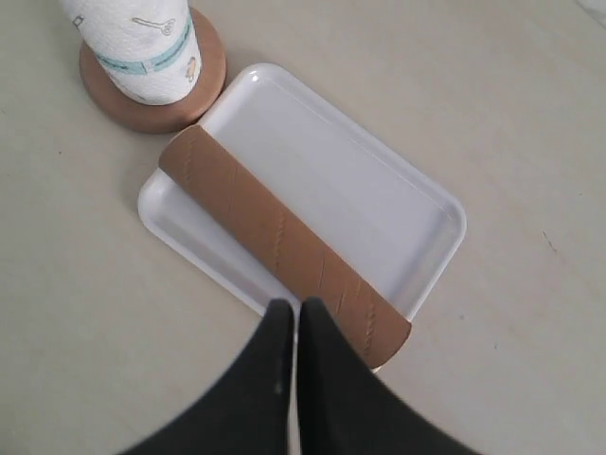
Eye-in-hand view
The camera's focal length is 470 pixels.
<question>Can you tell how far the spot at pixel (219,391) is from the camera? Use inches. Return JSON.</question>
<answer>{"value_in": 3.0}</answer>
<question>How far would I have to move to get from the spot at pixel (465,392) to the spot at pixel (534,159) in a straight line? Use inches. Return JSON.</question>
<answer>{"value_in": 9.5}</answer>
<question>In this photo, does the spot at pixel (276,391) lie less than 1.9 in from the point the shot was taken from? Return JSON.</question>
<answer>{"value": false}</answer>
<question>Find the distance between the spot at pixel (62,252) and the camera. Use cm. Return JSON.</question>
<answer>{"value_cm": 40.0}</answer>
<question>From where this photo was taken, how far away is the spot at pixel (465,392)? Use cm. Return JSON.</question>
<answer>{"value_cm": 42.5}</answer>
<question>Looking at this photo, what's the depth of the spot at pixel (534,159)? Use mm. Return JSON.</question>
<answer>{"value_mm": 481}</answer>
